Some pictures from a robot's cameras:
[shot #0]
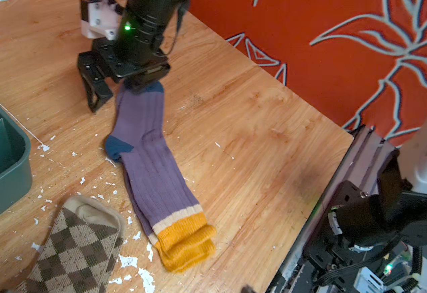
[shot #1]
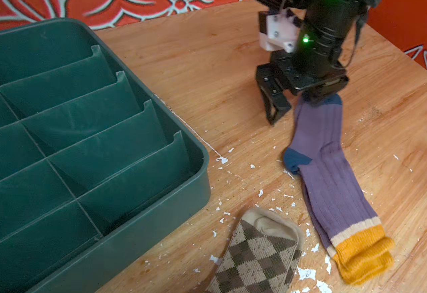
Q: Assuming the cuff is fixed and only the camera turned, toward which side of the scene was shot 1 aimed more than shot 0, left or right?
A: Left.
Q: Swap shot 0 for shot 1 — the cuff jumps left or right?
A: Right.
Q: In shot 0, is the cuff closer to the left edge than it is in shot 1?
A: Yes.
